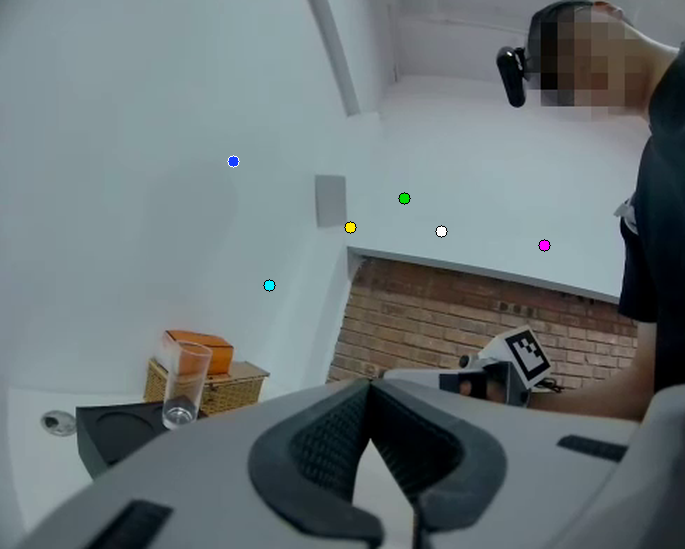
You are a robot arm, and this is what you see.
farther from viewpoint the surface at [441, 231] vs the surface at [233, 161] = surface at [441, 231]
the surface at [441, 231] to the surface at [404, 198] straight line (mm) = 244
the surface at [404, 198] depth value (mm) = 923
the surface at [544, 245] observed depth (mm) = 655
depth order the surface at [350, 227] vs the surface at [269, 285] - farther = surface at [350, 227]
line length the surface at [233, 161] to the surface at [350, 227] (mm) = 554
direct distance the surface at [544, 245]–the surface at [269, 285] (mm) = 1113
